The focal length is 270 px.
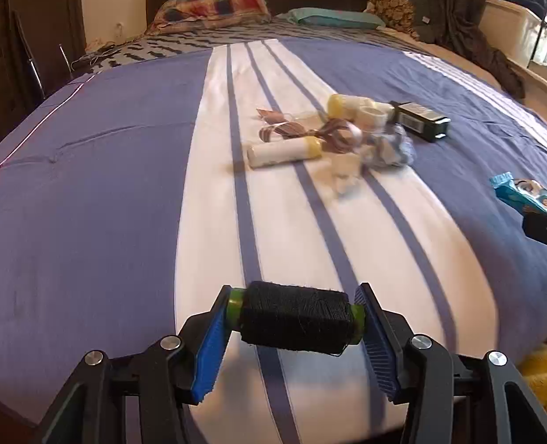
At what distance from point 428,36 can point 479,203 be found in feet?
5.073

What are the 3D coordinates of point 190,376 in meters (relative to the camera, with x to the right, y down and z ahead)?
(-0.024, 0.042, 0.064)

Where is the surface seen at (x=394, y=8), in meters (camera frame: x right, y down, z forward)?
(0.718, -1.346, 1.176)

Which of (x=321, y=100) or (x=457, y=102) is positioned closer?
(x=321, y=100)

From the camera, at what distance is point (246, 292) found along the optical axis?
10.4cm

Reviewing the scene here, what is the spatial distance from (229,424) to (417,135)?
1.081 ft

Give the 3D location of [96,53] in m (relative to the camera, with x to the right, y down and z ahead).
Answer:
(-1.201, -1.095, 1.247)

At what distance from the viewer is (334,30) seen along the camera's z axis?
109.0 cm

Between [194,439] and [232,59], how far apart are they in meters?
0.674

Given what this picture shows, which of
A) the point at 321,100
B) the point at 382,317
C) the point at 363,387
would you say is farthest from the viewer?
the point at 321,100

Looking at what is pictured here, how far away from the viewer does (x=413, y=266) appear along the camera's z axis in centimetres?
15.6

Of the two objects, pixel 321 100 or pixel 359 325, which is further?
pixel 321 100

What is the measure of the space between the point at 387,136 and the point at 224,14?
1.422m

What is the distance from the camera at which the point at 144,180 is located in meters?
0.231

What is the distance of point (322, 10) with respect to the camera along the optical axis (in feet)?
3.844

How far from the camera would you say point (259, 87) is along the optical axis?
39.1 centimetres

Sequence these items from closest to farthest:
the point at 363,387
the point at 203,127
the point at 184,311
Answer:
the point at 363,387 → the point at 184,311 → the point at 203,127

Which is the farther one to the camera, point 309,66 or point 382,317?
point 309,66

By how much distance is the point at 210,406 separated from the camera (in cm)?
11.4

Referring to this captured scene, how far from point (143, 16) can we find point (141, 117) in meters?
1.722

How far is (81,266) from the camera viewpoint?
0.547ft

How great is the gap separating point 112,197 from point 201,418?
19.6 cm

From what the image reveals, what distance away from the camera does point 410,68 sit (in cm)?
57.7
